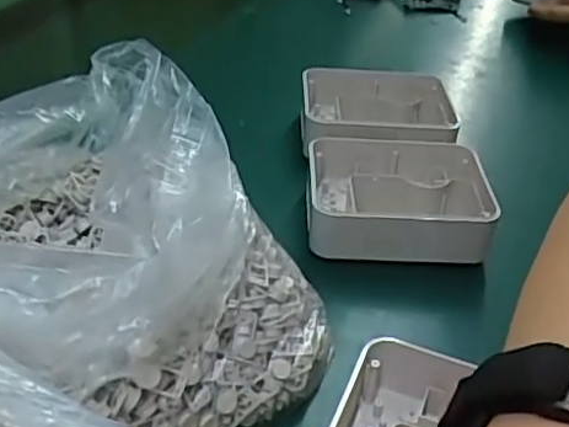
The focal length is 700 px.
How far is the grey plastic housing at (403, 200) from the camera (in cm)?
50.1
